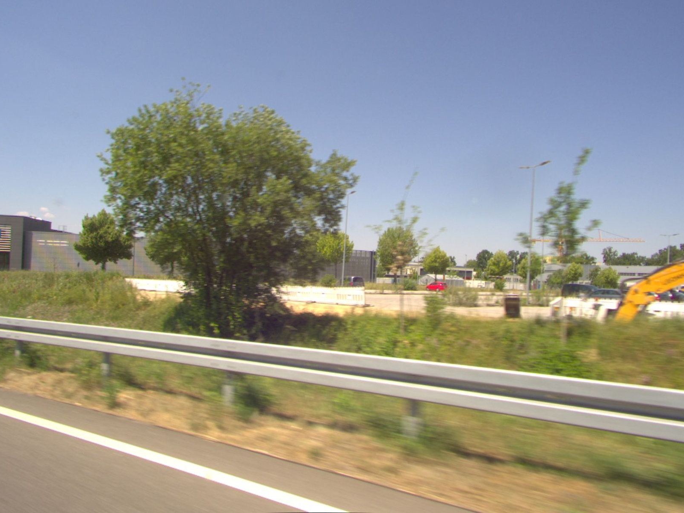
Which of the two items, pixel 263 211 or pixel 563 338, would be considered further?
pixel 263 211

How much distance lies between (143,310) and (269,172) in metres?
8.98

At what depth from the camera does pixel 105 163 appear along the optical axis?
14.0 metres

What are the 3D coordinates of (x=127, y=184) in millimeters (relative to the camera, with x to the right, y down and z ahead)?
(-6399, -2065, 12198)

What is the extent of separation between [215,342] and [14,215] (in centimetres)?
8359

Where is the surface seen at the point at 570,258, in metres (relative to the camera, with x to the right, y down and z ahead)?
(6.10, 0.06, 11.66)

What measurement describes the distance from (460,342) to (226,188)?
8138 millimetres

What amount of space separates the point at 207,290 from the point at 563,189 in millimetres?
10951

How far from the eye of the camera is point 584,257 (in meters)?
10.6

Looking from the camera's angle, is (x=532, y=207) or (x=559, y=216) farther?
(x=532, y=207)

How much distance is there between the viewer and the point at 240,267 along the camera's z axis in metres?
13.4

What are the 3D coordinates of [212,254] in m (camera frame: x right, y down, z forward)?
(-4.49, -0.06, 14.26)

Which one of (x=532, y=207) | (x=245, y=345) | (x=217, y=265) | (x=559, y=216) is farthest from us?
(x=532, y=207)

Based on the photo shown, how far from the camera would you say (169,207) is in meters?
13.6

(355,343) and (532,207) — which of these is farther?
(532,207)

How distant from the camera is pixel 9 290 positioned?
22.2 meters

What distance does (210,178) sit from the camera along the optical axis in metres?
13.3

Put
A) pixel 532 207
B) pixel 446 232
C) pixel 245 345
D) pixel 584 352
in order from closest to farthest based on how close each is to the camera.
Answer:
pixel 584 352, pixel 446 232, pixel 245 345, pixel 532 207

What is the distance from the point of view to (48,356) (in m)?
6.81

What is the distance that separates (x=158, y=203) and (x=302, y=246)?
5.49 m

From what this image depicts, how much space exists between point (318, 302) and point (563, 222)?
65.5 ft

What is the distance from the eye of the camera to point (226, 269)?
1392 cm

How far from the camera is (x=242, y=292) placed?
44.0ft
